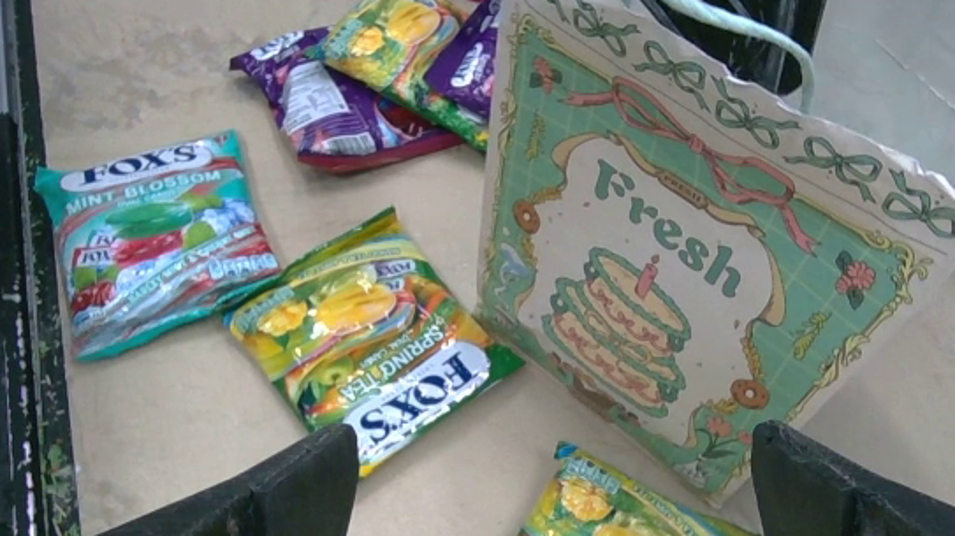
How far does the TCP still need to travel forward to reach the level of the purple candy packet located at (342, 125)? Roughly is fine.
37 cm
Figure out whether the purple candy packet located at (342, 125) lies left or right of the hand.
left
